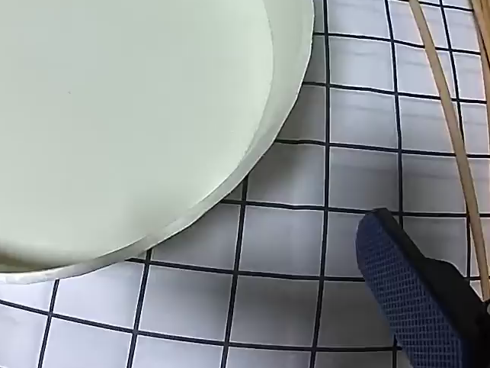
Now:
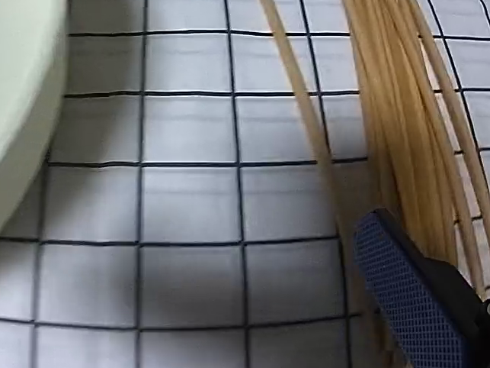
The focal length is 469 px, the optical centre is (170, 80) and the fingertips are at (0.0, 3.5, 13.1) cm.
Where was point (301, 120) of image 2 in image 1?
[445, 120]
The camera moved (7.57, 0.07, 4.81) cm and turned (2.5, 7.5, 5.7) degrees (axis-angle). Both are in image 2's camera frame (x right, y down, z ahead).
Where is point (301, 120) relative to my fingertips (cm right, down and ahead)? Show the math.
Same point in image 1: (445, 120)
Lens distortion: too large to triangulate
Depth ~ 23.8 cm
Right of the camera ~ 6.9 cm
Down from the camera ~ 2.1 cm
Offset = (right, down, depth) - fingertips = (6.9, 2.1, 23.8) - (0.0, 3.5, 13.1) = (6.9, -1.4, 10.7) cm
Would the fingertips close on that exact spot? no
